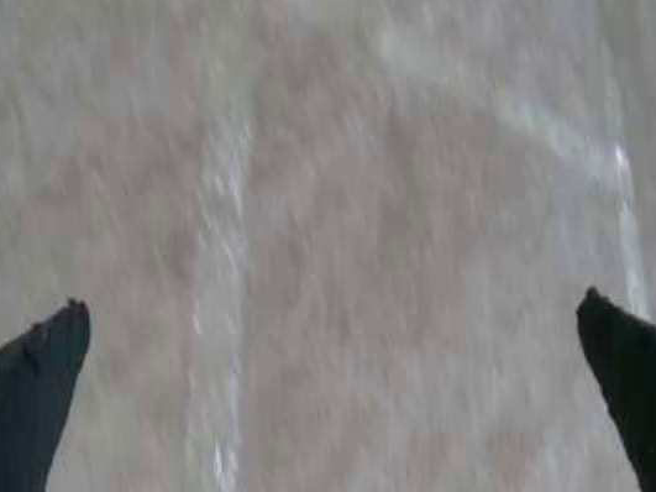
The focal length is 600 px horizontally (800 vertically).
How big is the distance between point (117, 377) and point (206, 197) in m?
0.129

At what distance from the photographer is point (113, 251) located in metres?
0.409

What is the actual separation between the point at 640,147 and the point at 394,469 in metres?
0.609

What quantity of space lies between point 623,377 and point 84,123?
388mm

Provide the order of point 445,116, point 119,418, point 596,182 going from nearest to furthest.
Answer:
point 119,418 < point 445,116 < point 596,182

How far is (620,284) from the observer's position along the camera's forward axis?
0.779 m

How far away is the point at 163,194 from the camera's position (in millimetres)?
443

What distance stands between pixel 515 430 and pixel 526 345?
0.250ft

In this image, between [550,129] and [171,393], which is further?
[550,129]

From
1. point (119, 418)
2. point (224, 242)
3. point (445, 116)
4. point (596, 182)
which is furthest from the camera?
point (596, 182)

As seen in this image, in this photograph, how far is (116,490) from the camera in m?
0.370

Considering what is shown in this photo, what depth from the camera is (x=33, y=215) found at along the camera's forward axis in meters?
0.383

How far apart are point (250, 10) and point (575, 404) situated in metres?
0.461

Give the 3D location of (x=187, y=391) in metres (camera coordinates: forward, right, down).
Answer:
(0.415, -0.100, 0.077)

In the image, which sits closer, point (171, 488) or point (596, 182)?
point (171, 488)

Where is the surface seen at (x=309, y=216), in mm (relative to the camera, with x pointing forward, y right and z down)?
(519, -17, -18)

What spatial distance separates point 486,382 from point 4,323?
433 millimetres

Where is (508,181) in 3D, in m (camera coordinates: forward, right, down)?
(0.698, 0.200, -0.053)

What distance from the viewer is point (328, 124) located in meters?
0.558

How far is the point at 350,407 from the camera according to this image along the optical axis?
1.620ft

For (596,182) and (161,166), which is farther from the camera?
(596,182)

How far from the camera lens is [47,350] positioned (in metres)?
0.100

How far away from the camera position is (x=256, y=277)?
1.550 ft
